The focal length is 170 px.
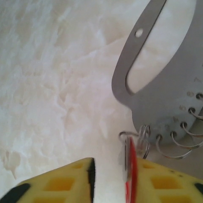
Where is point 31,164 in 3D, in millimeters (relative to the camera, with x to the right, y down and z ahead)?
(-77, 70, 187)

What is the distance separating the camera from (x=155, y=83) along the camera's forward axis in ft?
0.398

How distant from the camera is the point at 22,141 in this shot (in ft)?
0.690

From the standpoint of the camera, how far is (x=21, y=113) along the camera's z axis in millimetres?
229

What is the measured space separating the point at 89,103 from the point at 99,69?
3.5cm

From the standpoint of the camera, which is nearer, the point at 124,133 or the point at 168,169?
the point at 168,169

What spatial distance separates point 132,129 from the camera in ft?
0.410

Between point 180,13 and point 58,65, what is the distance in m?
0.143

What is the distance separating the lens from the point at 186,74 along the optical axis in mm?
107

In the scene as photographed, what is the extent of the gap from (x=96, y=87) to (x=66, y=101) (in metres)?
0.041

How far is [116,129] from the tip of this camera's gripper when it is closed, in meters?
0.043

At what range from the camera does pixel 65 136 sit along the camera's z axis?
0.167 meters

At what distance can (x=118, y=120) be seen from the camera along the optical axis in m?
0.135

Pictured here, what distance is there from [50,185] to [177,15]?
0.143 metres

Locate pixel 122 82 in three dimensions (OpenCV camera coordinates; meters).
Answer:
(0.018, -0.016, 0.143)

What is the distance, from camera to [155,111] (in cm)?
11.3

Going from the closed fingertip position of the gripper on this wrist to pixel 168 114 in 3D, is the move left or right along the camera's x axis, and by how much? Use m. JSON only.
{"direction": "right", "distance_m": 0.038}

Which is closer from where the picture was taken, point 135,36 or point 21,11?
point 135,36

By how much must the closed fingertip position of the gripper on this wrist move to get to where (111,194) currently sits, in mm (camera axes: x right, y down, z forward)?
(1, 32, 29)

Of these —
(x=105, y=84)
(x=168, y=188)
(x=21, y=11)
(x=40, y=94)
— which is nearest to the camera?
(x=168, y=188)

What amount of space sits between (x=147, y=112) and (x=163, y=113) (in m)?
0.012

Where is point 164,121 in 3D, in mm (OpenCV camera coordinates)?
(42, 13, 107)

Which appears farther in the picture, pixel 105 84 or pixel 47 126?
pixel 47 126

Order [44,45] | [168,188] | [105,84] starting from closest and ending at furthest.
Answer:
[168,188] → [105,84] → [44,45]

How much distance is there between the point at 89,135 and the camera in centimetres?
14.9

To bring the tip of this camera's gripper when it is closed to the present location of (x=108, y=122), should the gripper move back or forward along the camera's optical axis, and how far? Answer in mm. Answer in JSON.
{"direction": "forward", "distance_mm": 48}

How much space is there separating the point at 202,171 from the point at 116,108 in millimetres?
74
